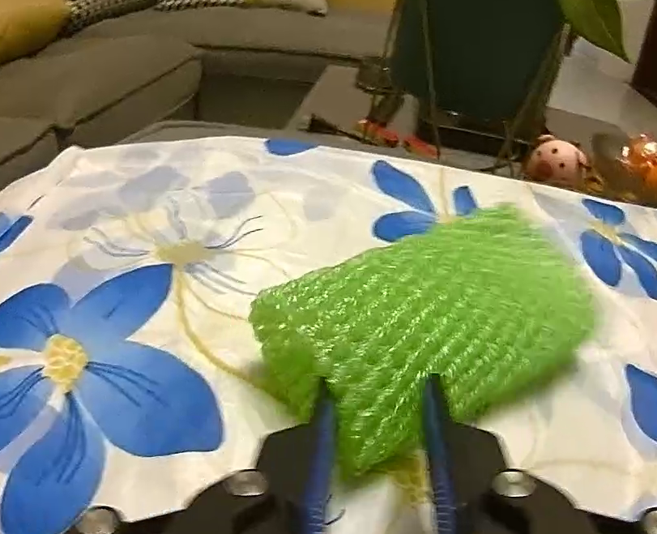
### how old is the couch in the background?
I can't tell the couch's age from a photo.

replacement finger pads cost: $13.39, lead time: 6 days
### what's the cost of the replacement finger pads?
The replacement finger pads cost $13.39.

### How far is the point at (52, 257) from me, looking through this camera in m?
0.183 metres.

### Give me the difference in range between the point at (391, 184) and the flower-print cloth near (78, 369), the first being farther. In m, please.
0.134 metres.

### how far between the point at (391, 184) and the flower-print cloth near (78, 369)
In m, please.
0.193 metres.

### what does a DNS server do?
It translates domain names into IP addresses.

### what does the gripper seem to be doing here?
grasping a green mesh item

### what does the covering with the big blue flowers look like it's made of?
printed fabric

